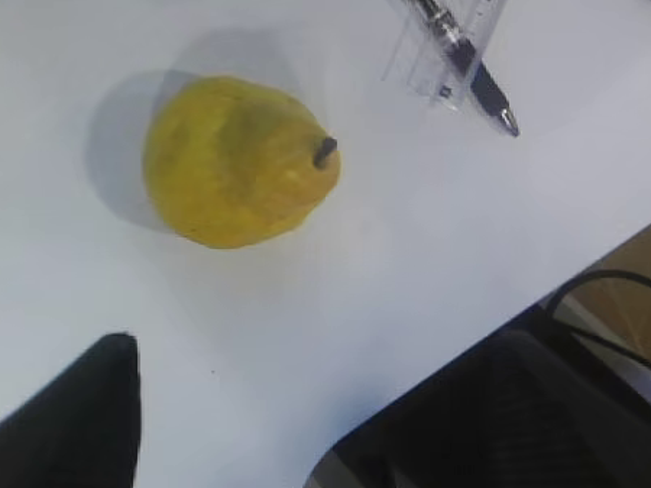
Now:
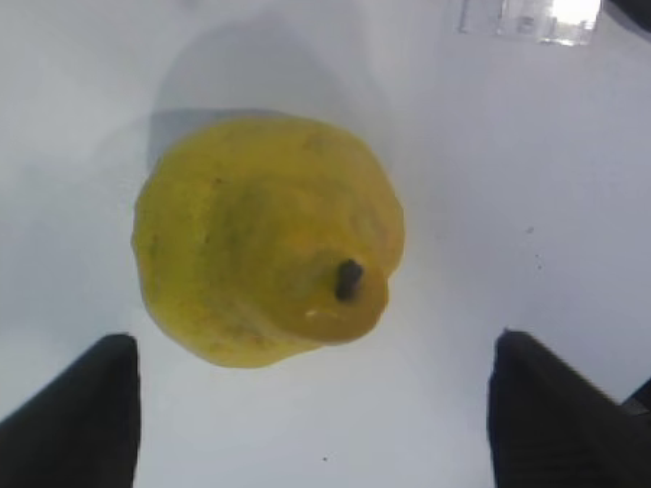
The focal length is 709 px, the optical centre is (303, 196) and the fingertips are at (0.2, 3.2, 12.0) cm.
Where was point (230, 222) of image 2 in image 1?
[246, 116]
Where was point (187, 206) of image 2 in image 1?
[212, 107]
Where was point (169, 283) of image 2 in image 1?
[186, 153]
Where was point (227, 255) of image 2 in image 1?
[241, 133]
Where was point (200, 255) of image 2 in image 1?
[216, 136]
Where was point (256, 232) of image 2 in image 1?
[267, 121]
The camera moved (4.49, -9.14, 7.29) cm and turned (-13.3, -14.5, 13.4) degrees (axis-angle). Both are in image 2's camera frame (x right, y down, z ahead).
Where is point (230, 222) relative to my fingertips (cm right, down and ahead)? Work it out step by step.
Match in image 1: (246, 116)
Lens distortion: small
Corrected for the turn = (246, 116) rotated by (13.3, 14.5, -13.4) degrees = (389, -64)
Parallax in y = -64 − 222 = -286 px
Pixels from centre = -64 − 196 = -260 px
Depth = (focal length × move down − pixels from centre × move ahead) / parallax = (709 × (-9.14) − (-260) × 7.29) / (-286) = (-6480.26 − (-1895.4)) / (-286) = -4584.86 / (-286) = 16.0 cm
Right of the camera = (x − centre x) × depth / focal length = (230 − 303) × 16.0 / 709 = -1.6 cm
Down from the camera = (y − centre y) × depth / focal length = (222 − 196) × 16.0 / 709 = 0.6 cm
Offset = (right, down, depth) − fingertips = (-1.6, 0.6, 16.0) − (0.2, 3.2, 12.0) = (-1.8, -2.6, 4.0) cm
Between the fingers? no
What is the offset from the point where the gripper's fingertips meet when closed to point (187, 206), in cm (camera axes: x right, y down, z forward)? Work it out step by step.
Match in image 1: (212, 107)
Lens distortion: small
Corrected for the turn = (212, 107) rotated by (13.3, 14.5, -13.4) degrees = (352, -63)
Parallax in y = -63 − 206 = -269 px
Pixels from centre = -63 − 196 = -259 px
Depth = (focal length × move down − pixels from centre × move ahead) / parallax = (709 × (-9.14) − (-259) × 7.29) / (-269) = (-6480.26 − (-1888.11)) / (-269) = -4592.15 / (-269) = 17.1 cm
Right of the camera = (x − centre x) × depth / focal length = (187 − 303) × 17.1 / 709 = -2.8 cm
Down from the camera = (y − centre y) × depth / focal length = (206 − 196) × 17.1 / 709 = 0.2 cm
Offset = (right, down, depth) − fingertips = (-2.8, 0.2, 17.1) − (0.2, 3.2, 12.0) = (-3.0, -3.0, 5.1) cm
Between the fingers? no
